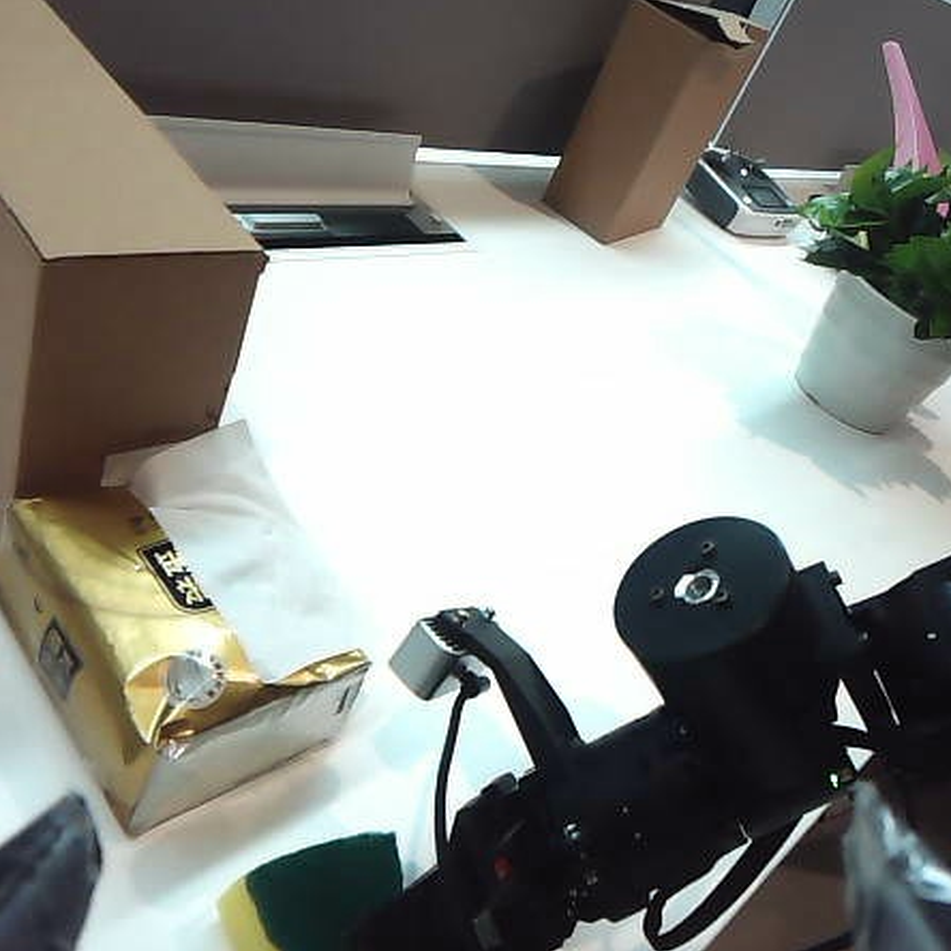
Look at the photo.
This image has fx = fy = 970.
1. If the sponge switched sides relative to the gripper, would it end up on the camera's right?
Yes
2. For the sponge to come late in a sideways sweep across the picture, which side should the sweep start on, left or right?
Right
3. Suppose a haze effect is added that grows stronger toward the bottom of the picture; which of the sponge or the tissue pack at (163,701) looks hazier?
The sponge
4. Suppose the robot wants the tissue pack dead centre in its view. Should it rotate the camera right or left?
Left
